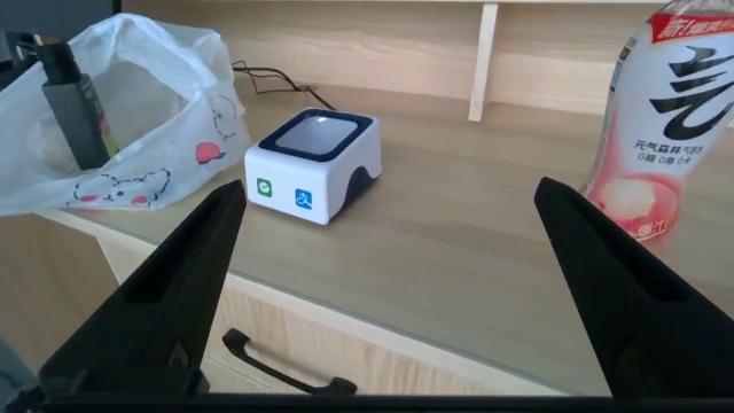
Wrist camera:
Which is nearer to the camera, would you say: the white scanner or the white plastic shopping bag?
The white scanner.

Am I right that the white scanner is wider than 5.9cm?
Yes.

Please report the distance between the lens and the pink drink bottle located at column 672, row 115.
21.3cm.

